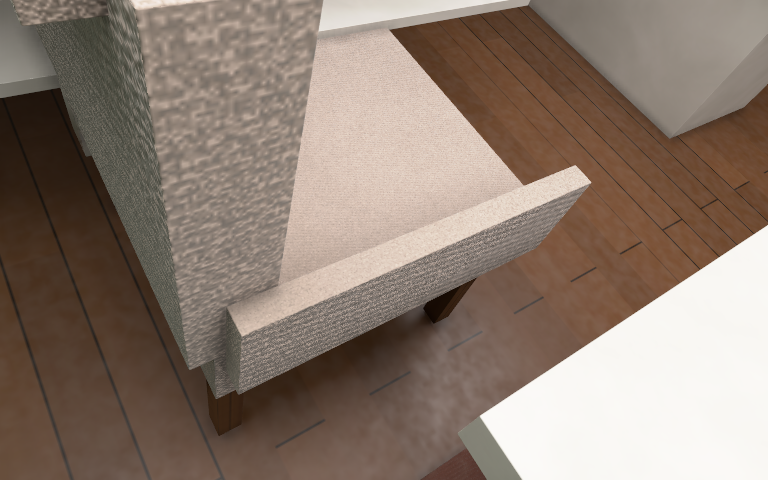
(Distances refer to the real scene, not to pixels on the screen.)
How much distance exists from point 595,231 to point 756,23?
40.21 inches

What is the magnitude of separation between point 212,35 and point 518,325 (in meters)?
1.488

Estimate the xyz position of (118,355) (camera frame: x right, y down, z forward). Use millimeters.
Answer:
(-676, 294, 1359)

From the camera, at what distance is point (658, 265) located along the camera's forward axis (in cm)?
200.2

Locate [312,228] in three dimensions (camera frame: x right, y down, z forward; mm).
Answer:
(-139, -22, 1035)

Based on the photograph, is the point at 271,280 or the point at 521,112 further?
the point at 521,112

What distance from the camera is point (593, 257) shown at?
1.946m

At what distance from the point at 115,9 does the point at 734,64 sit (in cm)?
246.3

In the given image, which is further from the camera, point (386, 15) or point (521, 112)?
point (521, 112)

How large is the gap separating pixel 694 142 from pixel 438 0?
1633 millimetres

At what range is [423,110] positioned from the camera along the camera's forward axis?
131.3cm

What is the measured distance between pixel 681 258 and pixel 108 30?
2.132 metres

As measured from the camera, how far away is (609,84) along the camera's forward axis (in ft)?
8.635

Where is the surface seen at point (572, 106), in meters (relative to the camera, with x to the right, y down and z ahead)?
(0.865, -0.613, 2.451)

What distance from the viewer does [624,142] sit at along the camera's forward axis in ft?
7.840

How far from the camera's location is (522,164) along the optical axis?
84.32 inches

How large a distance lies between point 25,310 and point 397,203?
1010 mm

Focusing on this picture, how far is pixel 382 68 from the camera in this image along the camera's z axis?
1.368m

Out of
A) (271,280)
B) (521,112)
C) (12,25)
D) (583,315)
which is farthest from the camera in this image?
(521,112)

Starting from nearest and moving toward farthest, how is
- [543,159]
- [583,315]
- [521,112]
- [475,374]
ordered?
[475,374], [583,315], [543,159], [521,112]

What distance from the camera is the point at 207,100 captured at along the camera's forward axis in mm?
428

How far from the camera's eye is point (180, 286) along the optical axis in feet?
2.059

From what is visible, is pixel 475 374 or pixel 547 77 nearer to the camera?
pixel 475 374
